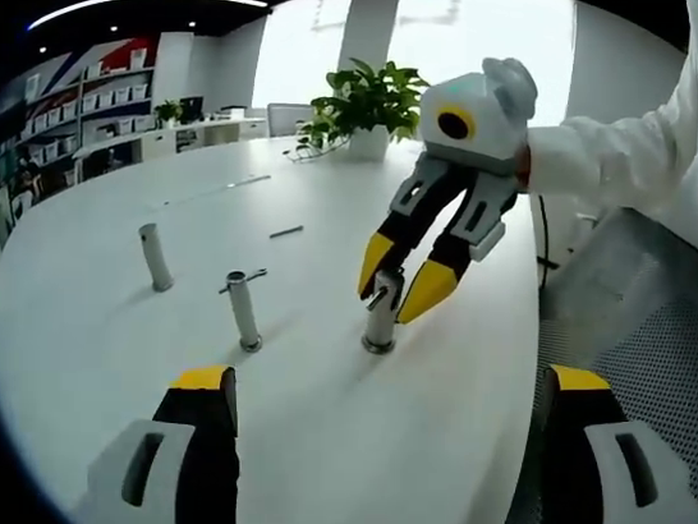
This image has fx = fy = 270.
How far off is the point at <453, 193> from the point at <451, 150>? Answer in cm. approx. 3.8 centimeters
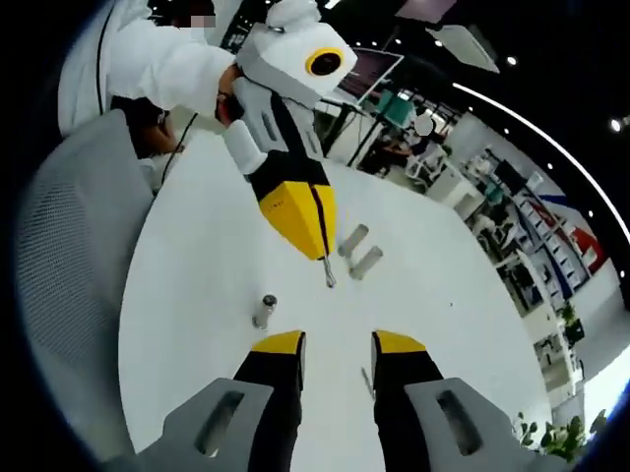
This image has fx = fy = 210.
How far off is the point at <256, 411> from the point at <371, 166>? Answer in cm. approx. 245.9 centimeters
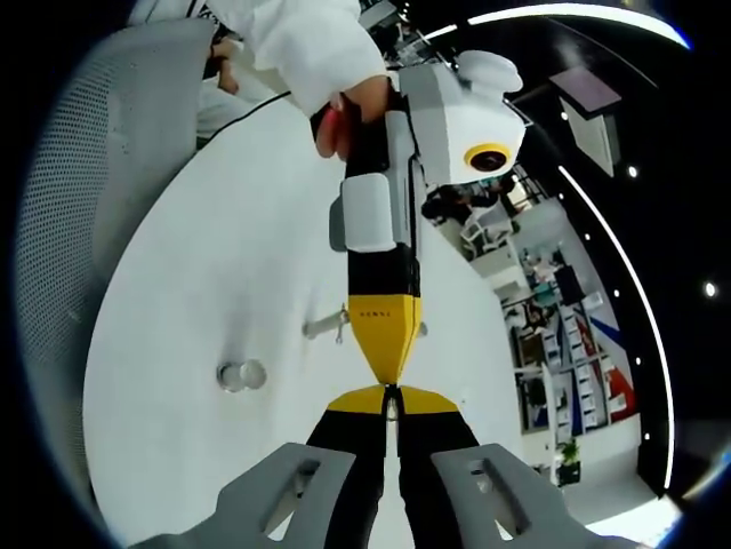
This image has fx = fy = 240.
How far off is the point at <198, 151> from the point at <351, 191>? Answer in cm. approx. 26.4 centimeters
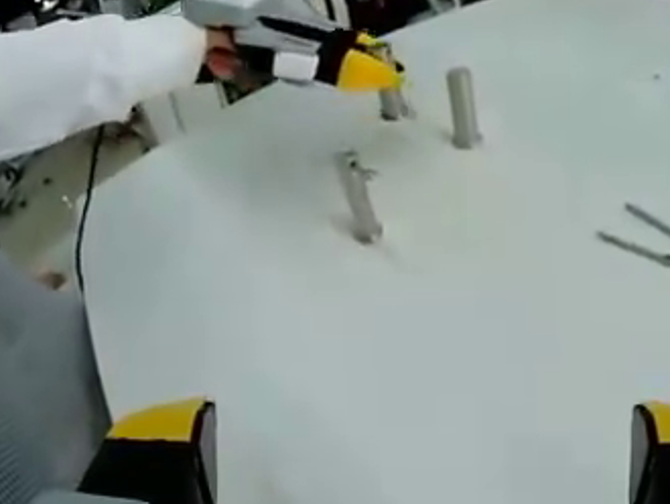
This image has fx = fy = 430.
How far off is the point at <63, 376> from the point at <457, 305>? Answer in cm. approx. 27.0 centimeters
